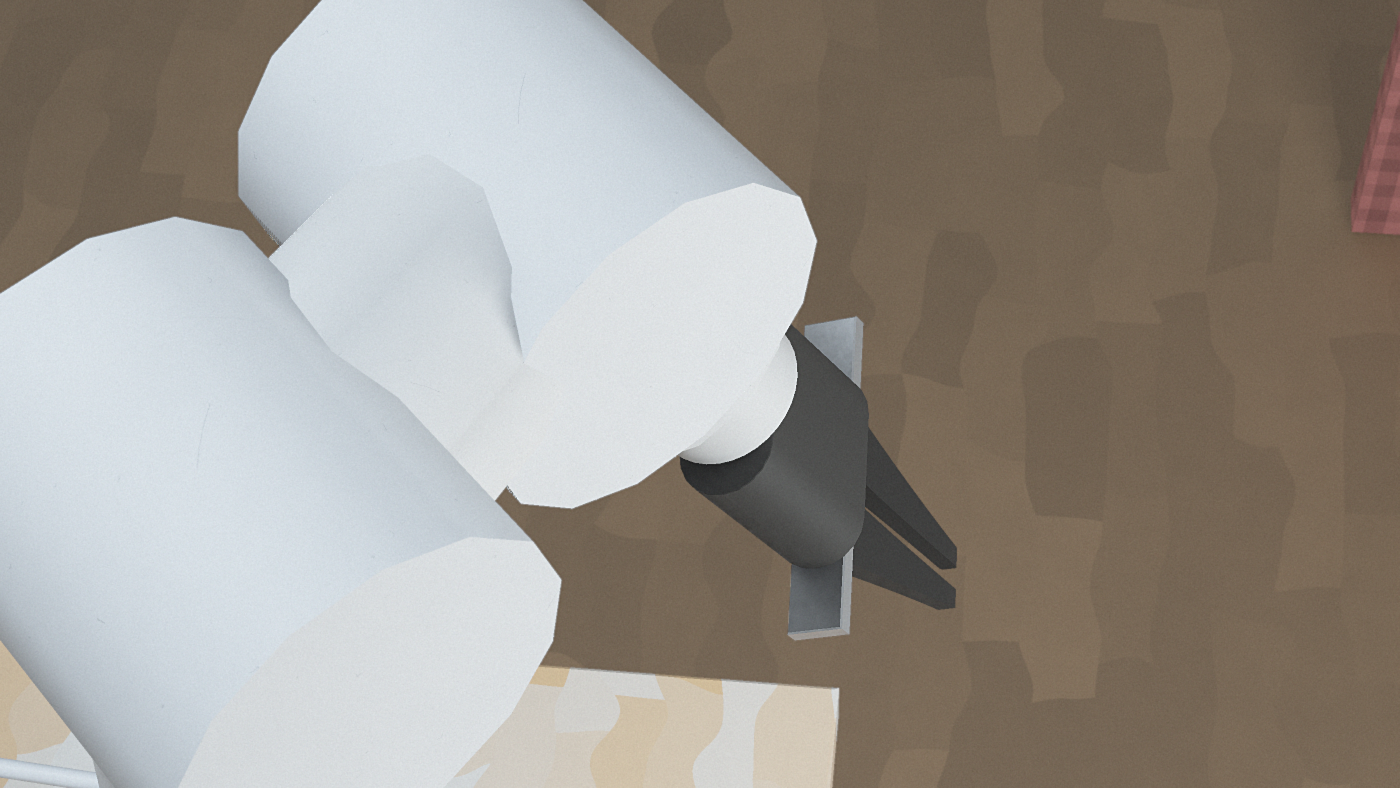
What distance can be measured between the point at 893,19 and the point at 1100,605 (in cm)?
63.5

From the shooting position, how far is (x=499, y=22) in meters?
0.644

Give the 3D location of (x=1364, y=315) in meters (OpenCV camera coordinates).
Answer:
(0.559, -0.066, 2.258)

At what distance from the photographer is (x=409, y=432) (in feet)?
1.857

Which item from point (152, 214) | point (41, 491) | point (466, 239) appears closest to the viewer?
point (41, 491)

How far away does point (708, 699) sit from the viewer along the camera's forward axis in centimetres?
121.1

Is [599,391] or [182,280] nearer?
[182,280]

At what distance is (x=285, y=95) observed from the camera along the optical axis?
2.138 ft

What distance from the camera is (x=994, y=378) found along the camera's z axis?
2238mm

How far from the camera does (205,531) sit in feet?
1.741

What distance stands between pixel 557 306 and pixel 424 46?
0.080 metres

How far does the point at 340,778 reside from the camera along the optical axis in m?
0.569

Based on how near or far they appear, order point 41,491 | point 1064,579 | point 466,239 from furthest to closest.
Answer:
point 1064,579 → point 466,239 → point 41,491

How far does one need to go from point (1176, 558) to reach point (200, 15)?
1.040 metres

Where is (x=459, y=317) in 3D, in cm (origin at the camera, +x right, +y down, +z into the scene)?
(-5.4, -1.7, 59.8)

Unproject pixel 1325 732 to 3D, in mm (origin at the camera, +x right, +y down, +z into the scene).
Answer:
(477, 258, 2044)

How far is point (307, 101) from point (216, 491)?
0.469 ft

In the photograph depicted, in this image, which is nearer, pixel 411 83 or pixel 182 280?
pixel 182 280

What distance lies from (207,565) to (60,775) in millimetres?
597

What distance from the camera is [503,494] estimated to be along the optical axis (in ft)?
7.195

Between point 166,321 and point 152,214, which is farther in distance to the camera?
point 152,214

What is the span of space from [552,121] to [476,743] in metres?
0.145

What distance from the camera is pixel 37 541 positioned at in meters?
0.548
